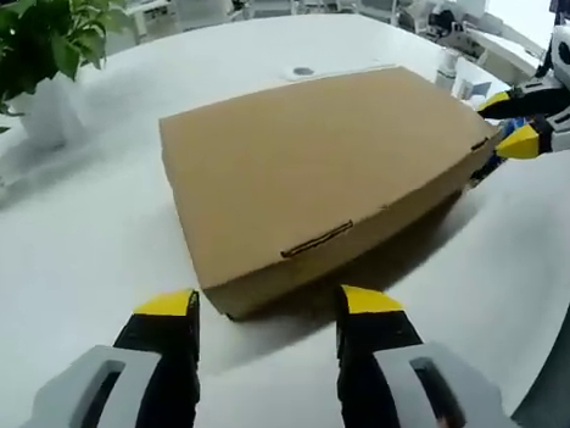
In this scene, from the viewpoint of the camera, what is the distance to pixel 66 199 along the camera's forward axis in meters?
0.247

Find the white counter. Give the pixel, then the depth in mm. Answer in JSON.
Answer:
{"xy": [44, 250], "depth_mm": 201}

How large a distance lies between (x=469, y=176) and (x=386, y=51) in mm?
545

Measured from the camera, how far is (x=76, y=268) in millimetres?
196

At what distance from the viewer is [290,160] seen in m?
0.156

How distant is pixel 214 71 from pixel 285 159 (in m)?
0.416

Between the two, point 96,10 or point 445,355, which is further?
point 96,10

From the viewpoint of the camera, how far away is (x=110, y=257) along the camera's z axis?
208 millimetres

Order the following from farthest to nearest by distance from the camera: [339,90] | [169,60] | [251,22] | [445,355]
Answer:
[251,22] → [169,60] → [339,90] → [445,355]

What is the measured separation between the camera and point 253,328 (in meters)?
0.183

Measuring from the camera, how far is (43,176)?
0.892 feet

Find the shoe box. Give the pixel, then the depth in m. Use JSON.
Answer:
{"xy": [318, 171], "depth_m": 0.150}

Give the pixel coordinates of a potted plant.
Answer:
[32,43]

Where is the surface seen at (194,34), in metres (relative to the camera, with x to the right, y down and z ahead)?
(-0.300, -0.600, 0.680)

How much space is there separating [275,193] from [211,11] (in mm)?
2293

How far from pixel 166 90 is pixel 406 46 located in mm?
707

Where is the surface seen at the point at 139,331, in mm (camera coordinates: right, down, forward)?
(-49, 43, 73)

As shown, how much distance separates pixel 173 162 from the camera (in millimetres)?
155

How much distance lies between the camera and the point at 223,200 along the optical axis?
0.137m

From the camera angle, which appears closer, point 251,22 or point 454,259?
point 454,259
